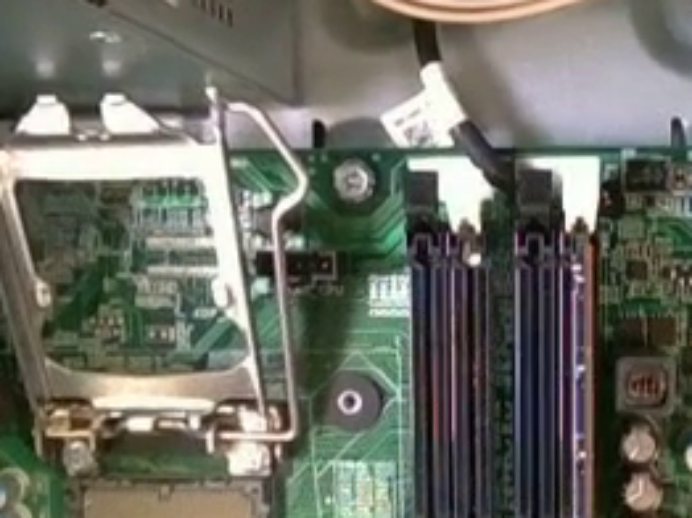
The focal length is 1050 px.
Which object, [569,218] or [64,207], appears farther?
[64,207]

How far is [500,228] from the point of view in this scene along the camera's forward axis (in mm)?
200

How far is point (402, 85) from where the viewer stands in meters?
0.21

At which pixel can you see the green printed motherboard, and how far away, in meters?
[355,384], 0.209 meters

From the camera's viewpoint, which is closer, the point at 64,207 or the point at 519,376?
the point at 519,376

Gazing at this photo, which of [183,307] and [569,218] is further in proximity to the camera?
[183,307]

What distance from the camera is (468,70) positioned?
0.21m

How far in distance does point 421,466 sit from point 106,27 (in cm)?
10.2

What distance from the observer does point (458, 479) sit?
0.20 meters

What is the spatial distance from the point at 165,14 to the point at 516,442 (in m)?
0.10

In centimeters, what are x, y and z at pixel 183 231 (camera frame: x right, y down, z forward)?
(-3.1, -0.5, 21.5)

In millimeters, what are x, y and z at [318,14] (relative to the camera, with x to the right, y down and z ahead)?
(-5, -48, 218)

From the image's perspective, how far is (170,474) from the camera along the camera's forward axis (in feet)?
0.71

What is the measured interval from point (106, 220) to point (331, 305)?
0.05m

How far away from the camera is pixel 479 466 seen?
7.85 inches

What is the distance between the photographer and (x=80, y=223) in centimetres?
21.9

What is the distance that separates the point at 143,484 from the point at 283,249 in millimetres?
60

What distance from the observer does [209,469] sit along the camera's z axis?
0.21 meters
